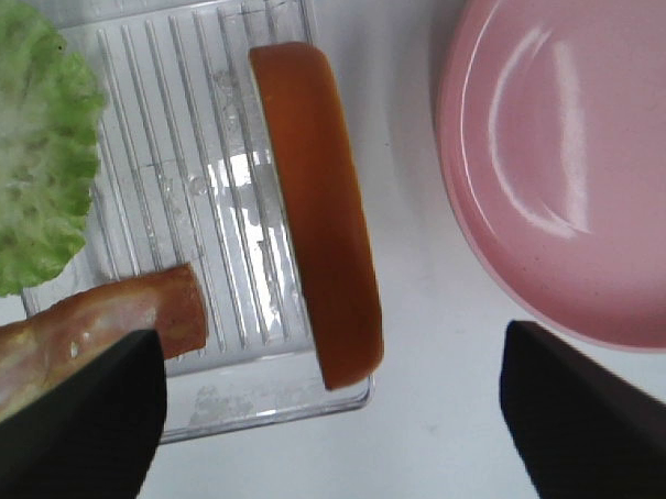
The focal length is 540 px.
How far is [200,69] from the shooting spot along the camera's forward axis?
0.248m

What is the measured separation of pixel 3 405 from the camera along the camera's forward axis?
20.1cm

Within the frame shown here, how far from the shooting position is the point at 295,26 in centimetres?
24.4

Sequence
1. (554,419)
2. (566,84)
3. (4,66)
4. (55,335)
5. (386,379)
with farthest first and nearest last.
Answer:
1. (386,379)
2. (566,84)
3. (55,335)
4. (4,66)
5. (554,419)

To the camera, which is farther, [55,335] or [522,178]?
[522,178]

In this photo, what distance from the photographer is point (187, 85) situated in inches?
9.80

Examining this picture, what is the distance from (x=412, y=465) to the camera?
295 mm

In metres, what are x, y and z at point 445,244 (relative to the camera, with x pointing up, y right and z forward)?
(0.003, 0.056, 0.270)

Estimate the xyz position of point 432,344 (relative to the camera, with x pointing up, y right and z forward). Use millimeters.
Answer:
(-48, 51, 281)

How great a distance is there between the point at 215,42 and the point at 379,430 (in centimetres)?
21.0

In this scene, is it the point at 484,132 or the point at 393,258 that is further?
the point at 393,258

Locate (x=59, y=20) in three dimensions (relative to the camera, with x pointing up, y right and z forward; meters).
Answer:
(0.103, -0.123, 0.240)

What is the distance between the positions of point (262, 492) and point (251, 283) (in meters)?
0.114

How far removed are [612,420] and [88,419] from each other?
0.259ft

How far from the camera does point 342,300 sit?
131mm

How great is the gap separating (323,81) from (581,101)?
0.173m

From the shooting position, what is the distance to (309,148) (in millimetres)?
124

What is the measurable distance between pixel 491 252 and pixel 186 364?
161 mm

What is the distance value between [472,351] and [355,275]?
0.567 feet

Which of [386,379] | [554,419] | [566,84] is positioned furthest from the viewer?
[386,379]

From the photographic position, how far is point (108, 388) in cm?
9.4

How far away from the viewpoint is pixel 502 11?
23.7 centimetres
